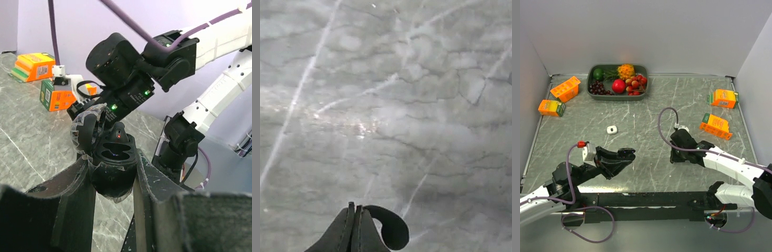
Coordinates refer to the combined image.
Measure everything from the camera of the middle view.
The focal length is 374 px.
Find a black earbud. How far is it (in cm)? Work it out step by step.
Location: (389, 227)
Edges: (379, 207), (403, 247)
Apparent span = √((403 − 379)² + (247 − 207)²) = 47 px
Physical span ≈ 2.6 cm
Depth = focal length × physical span ÷ apparent span = 374 × 2.6 ÷ 47 = 20.7 cm
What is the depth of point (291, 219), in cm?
21.3
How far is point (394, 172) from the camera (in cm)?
18.8
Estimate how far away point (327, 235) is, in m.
0.112
